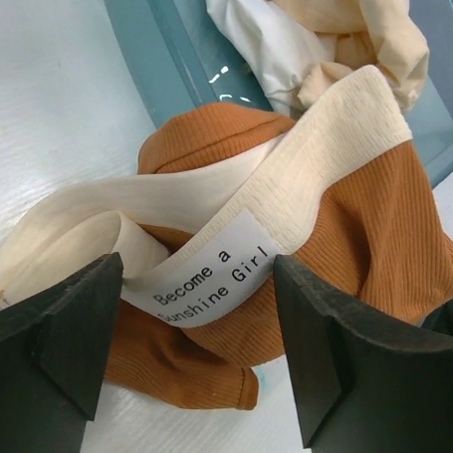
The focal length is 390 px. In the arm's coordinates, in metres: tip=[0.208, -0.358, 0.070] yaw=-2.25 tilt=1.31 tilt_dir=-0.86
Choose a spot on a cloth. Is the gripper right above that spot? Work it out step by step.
Cloth: pixel (356, 14)
Going straight down, the gripper lands at: (197, 262)
Offset right in the image ~ 0.110 m
Offset up in the image ~ 0.179 m
Image right, in the arm's axes = (cos(yaw), sin(yaw)) = (cos(-2.25), sin(-2.25)) = (-0.628, -0.778)
Image up, in the arm's axes = (-sin(yaw), cos(yaw)) = (0.778, -0.628)
Move = offset right * image right + offset up * image up = 0.110 * (-0.628, -0.778) + 0.179 * (0.778, -0.628) = (0.070, -0.198) m
Goal = tip + move = (0.208, -0.358) + (0.070, -0.198) = (0.278, -0.556) m
Length of the move = sqrt(0.070**2 + (-0.198)**2) = 0.210 m
Lined up (within 0.02 m)? 0.210 >= 0.02, so no
